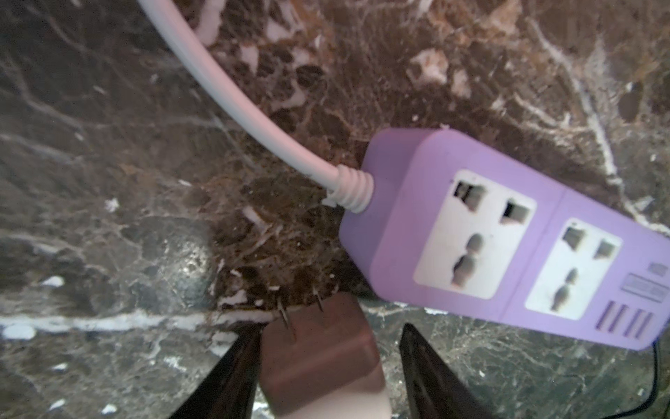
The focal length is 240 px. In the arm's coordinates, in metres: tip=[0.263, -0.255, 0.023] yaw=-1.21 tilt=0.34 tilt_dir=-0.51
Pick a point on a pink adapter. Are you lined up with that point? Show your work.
Pink adapter: pixel (319, 363)
Spot straight below the gripper: (329, 336)
Error right in the picture ≈ -0.008 m
Error up in the picture ≈ 0.007 m (measured in the arm's xy plane; from this camera angle, the point appears below the landing spot)
Picture right, in the arm's axes = (cos(yaw), sin(yaw)) = (cos(-1.21), sin(-1.21)) = (0.353, -0.936)
Picture up, in the arm's axes = (-sin(yaw), cos(yaw)) = (0.936, 0.353)
Move = error right × picture right + error up × picture up = -0.008 × (0.353, -0.936) + 0.007 × (0.936, 0.353) = (0.004, 0.010) m
Goal = tip + move = (0.263, -0.255) + (0.004, 0.010) = (0.267, -0.245) m
Length of the move = √(0.004² + 0.010²) = 0.011 m
Lined up (within 0.02 m)? 0.011 < 0.02, so yes
